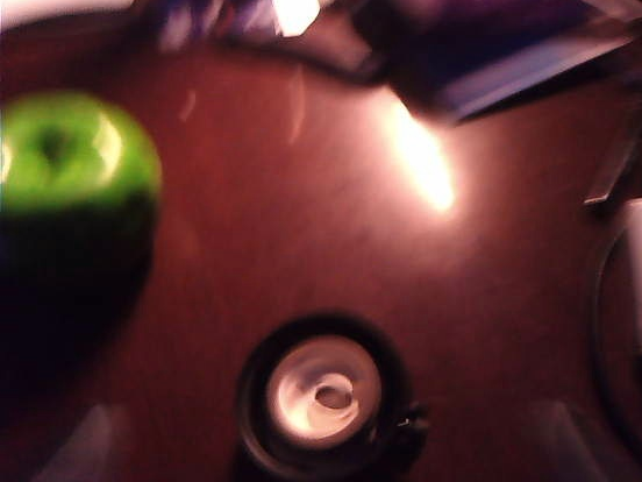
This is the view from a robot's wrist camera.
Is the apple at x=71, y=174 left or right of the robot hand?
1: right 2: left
2: left
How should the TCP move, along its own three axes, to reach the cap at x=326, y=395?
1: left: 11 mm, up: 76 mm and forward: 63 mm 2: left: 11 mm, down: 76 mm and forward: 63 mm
2: left: 11 mm, down: 76 mm and forward: 63 mm
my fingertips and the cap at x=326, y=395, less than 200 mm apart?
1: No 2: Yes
2: Yes
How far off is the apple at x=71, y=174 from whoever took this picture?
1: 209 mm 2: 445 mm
1: 209 mm
